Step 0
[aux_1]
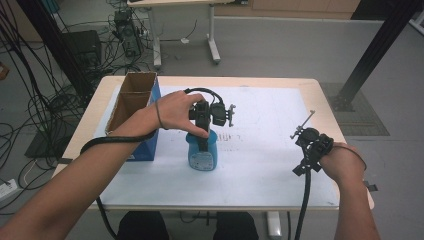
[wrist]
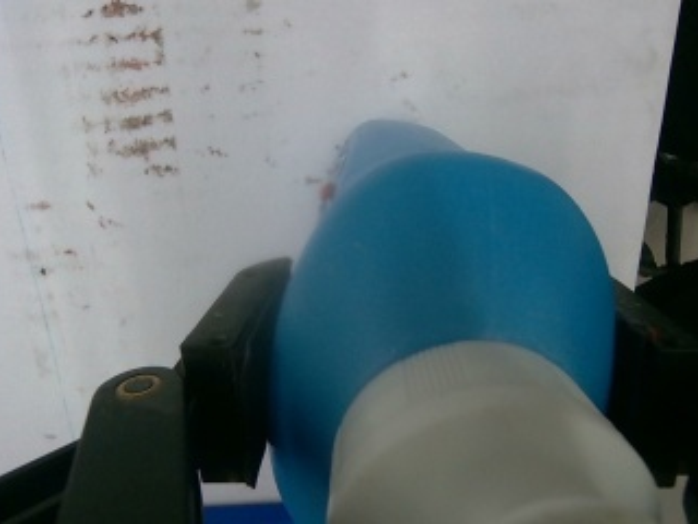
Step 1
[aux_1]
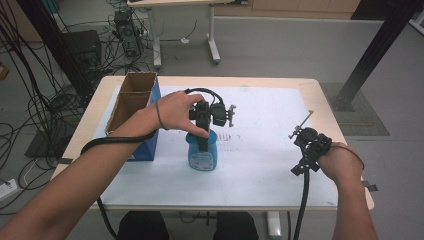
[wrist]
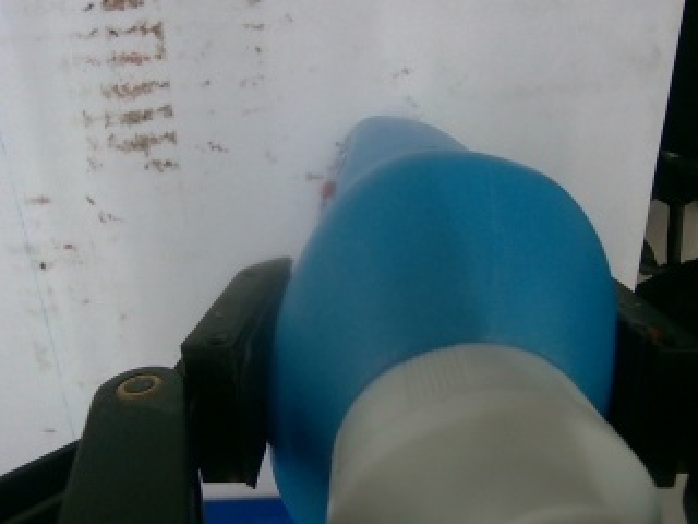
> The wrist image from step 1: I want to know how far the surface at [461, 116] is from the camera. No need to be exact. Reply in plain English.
The depth is 190 mm.
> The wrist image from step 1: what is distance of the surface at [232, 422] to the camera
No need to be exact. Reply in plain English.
Roughly 74 mm from the viewpoint.
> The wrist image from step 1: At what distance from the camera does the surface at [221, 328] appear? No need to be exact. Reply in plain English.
Looks like 77 mm.
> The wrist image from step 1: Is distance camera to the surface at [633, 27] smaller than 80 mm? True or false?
false
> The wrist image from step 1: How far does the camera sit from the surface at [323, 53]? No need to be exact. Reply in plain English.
The camera is 182 mm from the surface at [323, 53].
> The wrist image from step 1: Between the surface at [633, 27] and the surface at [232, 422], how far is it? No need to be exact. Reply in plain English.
They're about 208 mm apart.
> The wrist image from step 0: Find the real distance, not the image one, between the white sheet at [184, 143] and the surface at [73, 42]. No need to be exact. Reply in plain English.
Looks like 51 mm.
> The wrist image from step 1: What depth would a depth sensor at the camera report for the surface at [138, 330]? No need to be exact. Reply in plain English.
Roughly 215 mm.
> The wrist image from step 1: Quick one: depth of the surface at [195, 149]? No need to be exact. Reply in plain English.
About 191 mm from the camera.
